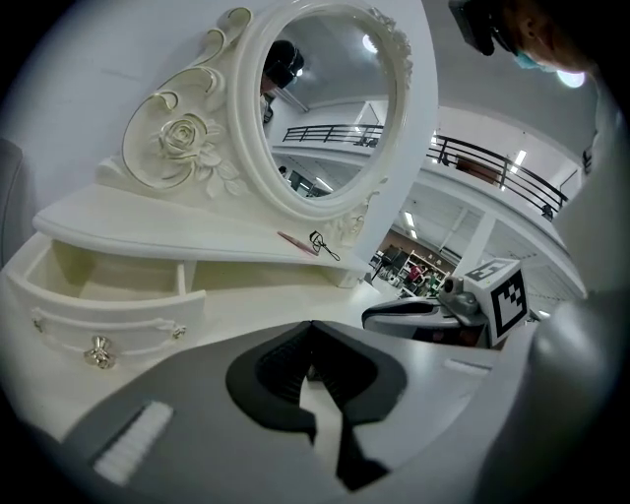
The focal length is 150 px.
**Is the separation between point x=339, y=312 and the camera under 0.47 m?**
yes

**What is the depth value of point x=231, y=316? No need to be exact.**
18 cm

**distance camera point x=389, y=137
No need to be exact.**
42 cm

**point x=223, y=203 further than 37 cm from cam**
no

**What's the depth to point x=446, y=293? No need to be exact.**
15 cm

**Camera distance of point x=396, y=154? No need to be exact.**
46 cm

